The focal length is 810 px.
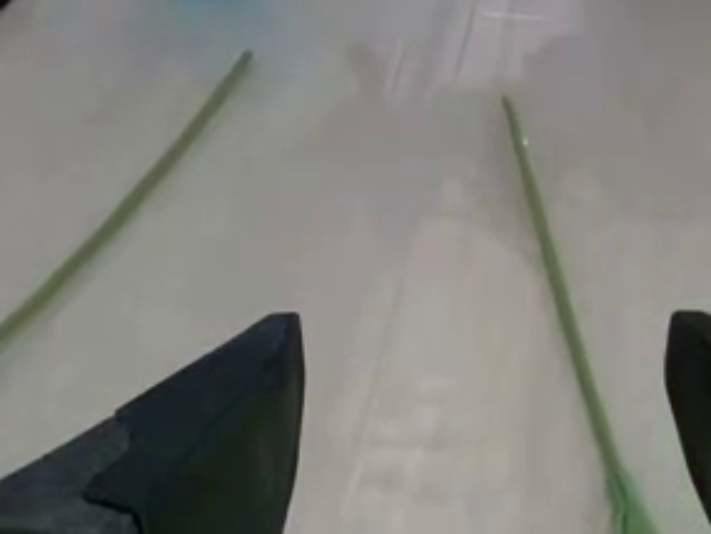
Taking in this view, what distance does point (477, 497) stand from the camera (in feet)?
0.790

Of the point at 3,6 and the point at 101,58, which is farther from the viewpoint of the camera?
the point at 3,6

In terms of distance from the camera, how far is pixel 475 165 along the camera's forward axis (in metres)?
0.328

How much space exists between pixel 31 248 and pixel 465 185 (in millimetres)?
174

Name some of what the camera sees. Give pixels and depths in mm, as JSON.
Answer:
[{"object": "bare green stem", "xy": [560, 295], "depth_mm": 282}]

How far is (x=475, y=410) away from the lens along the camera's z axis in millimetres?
259

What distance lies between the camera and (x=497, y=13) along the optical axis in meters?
0.394

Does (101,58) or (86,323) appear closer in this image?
(86,323)

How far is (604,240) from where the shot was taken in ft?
0.969

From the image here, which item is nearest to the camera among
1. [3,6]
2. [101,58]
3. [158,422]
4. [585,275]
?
[158,422]

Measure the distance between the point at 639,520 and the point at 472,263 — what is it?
10.7 cm

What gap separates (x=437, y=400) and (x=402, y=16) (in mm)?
220

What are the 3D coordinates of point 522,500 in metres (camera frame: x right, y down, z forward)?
(0.049, 0.068, 0.238)

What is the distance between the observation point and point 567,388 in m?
0.259

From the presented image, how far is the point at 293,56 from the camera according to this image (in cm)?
39.0

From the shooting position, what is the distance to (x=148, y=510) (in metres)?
0.063

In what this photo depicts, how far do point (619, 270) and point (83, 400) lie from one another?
19.0cm

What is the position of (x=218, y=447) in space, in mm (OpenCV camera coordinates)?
(-12, 16, 76)
